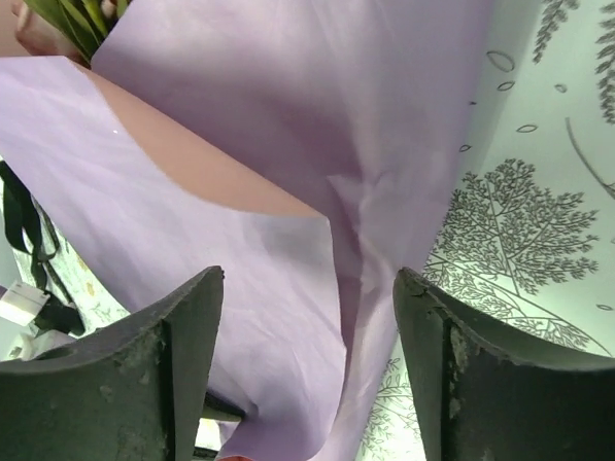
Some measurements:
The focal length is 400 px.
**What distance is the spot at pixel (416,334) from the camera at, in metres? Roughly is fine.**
about 0.12 metres

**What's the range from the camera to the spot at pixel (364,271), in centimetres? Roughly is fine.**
about 18 centimetres

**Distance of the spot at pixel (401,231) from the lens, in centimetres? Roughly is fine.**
about 16 centimetres

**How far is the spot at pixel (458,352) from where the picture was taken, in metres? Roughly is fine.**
about 0.08 metres

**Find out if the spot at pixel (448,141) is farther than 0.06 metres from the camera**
yes

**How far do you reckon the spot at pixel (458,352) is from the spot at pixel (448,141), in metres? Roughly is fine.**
about 0.09 metres

